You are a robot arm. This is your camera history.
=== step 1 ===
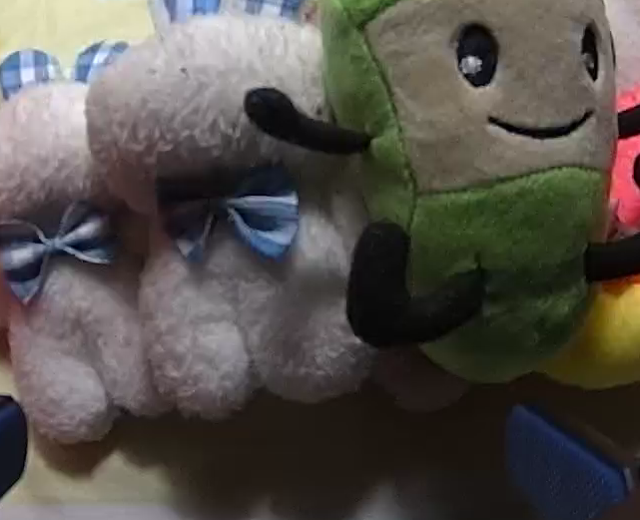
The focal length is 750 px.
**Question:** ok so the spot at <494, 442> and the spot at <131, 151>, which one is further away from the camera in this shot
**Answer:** spot at <494, 442>

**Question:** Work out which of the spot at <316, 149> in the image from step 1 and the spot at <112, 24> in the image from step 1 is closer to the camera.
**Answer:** spot at <316, 149> in the image from step 1

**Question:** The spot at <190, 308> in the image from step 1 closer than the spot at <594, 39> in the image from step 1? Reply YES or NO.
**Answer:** NO

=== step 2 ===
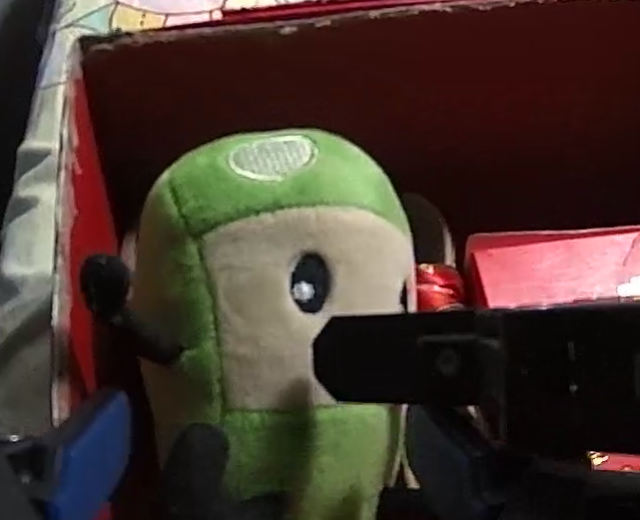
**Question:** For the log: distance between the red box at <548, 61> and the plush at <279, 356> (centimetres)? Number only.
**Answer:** 16.1

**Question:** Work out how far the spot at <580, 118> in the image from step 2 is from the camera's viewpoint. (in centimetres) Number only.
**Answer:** 28.3

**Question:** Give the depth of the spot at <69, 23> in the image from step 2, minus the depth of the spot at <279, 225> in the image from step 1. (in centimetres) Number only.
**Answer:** 23.4

